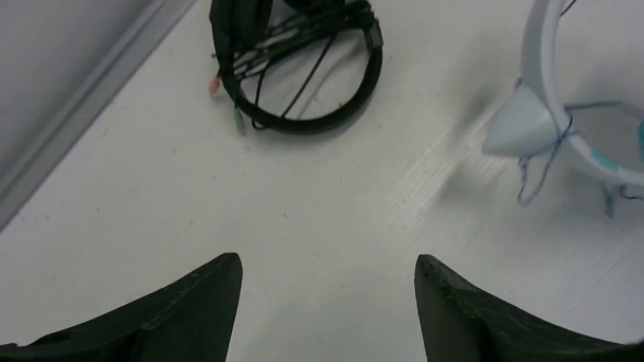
(1) What lateral offset separates the black headphones at [298, 53] from the gripper's fingertips? I need it in meters. Roughly is fine. Answer in JSON. Count right as positive.
Solution: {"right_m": -0.04}
(2) How far is the black headphones at [298, 53] beyond where the jaws currently end, along the gripper axis? I need it in meters. Roughly is fine. Answer in JSON.
Solution: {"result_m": 0.33}
